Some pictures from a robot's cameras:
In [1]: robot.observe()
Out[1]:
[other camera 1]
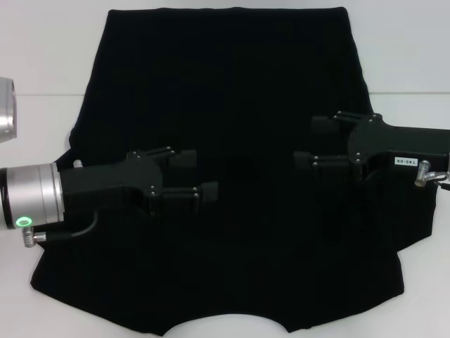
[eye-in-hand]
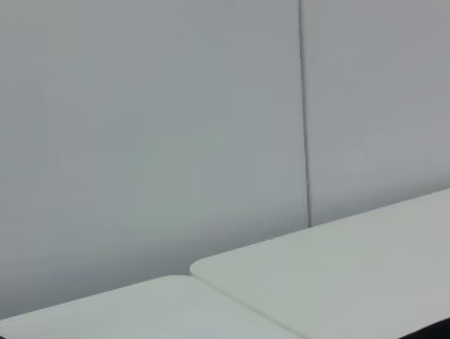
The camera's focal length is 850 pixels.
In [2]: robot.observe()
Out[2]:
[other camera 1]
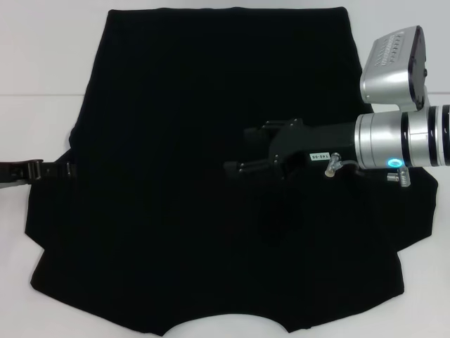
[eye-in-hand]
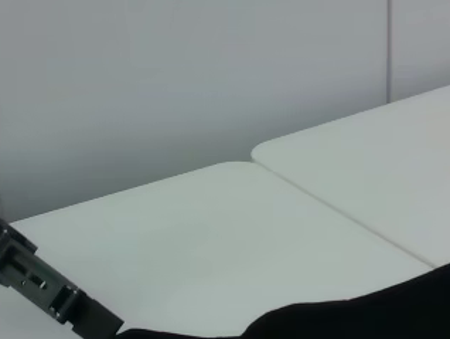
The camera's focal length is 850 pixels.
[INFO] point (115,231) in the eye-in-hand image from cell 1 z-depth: 880 mm.
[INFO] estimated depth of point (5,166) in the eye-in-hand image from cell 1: 817 mm.
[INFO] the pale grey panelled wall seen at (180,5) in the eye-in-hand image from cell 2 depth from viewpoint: 758 mm.
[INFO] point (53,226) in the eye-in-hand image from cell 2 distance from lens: 678 mm.
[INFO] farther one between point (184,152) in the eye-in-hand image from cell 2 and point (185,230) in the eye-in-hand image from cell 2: Point (184,152) in the eye-in-hand image from cell 2.
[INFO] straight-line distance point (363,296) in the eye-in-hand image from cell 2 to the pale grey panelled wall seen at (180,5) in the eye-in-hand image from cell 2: 336 mm.
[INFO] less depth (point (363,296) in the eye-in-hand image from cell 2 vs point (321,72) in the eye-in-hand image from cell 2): Point (363,296) in the eye-in-hand image from cell 2.
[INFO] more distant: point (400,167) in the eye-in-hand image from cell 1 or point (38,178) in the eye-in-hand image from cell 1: Point (400,167) in the eye-in-hand image from cell 1.
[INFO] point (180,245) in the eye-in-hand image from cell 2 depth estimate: 630 mm.
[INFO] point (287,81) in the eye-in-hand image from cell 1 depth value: 932 mm.
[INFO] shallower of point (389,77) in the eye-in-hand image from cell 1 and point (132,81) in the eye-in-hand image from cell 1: Point (132,81) in the eye-in-hand image from cell 1.
